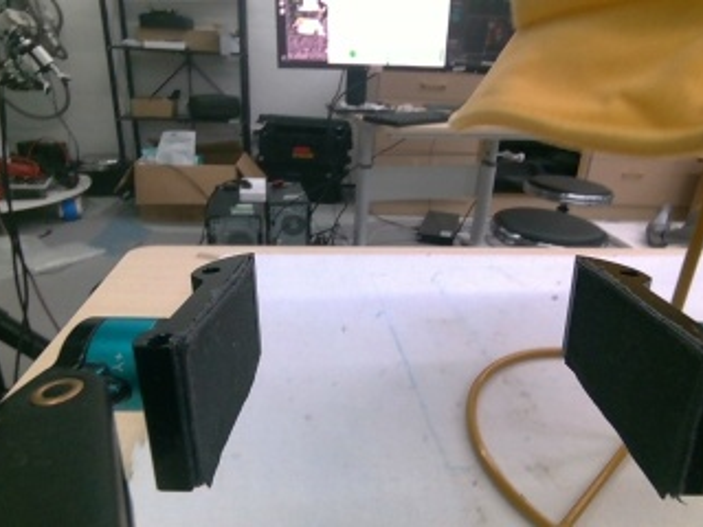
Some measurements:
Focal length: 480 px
### I want to know how far the spot at <172, 198> is from the camera.
243.3cm

### Looking at this photo, what's the depth of the spot at <664, 435>?
7.2cm

### distance camera the spot at <543, 446>
22.6cm

